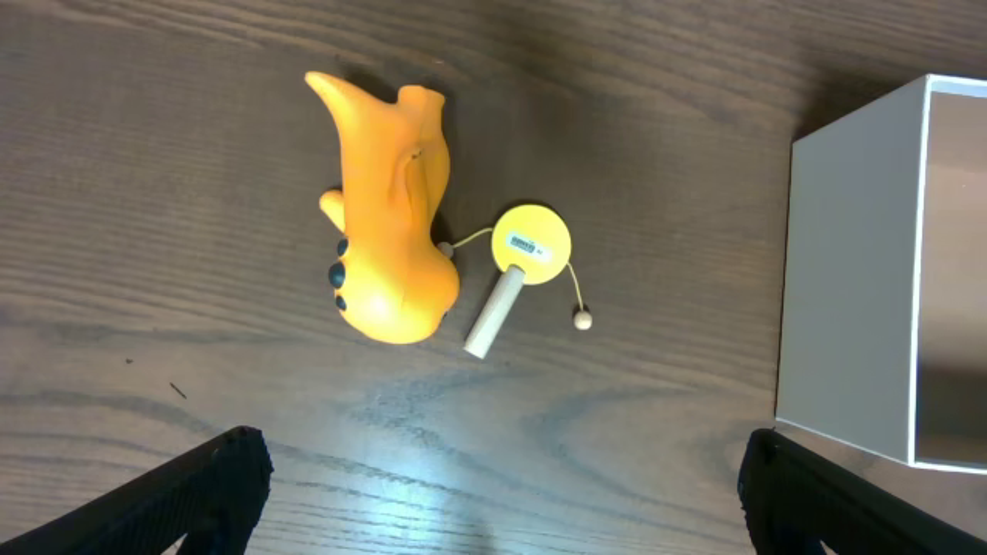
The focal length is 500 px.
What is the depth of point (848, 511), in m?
0.07
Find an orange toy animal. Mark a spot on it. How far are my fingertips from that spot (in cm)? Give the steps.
Where the fingertips would meet: pixel (492, 455), depth: about 9.5 cm
Orange toy animal: pixel (392, 275), depth: about 25.2 cm
Ahead = object depth - fingertip depth = 25.2 - 9.5 = 15.7 cm
Right of the fingertips: about -5.2 cm
Down from the fingertips: about -3.5 cm
Distance = sqrt(ahead^2 + right^2 + down^2) = sqrt(15.7^2 + (-5.2)^2 + (-3.5)^2) = 16.9 cm
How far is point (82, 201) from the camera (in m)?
0.31
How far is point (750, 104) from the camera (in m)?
0.34
